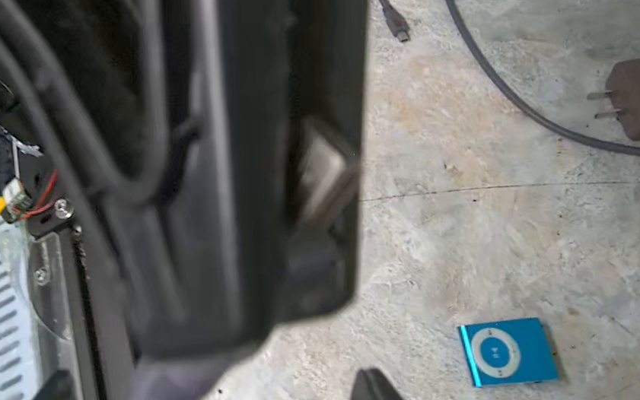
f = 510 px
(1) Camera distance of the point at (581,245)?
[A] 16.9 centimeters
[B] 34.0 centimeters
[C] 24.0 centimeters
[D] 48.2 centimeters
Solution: [B] 34.0 centimeters
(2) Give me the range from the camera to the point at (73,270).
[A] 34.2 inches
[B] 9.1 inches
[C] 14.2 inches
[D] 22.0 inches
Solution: [C] 14.2 inches
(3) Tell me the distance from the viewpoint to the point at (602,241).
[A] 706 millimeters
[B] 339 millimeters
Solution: [B] 339 millimeters
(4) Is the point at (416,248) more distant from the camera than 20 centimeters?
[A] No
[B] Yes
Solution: [B] Yes
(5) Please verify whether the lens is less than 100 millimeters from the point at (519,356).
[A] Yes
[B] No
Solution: [B] No
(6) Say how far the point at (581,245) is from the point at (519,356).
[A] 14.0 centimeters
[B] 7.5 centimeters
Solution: [B] 7.5 centimeters
